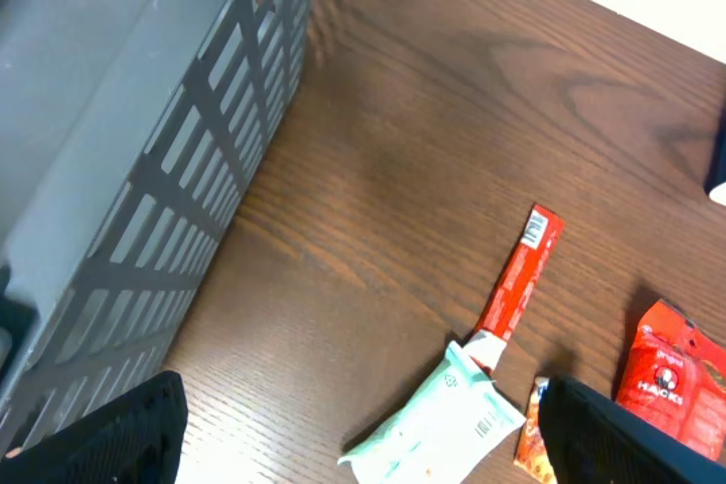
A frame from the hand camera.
From the camera's angle, does the red pouch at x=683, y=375 head right if it's pushed away from the package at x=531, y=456? yes
Suppose the package gets packed so it sits right over the red pouch. In the photo, does the package move right or left? right
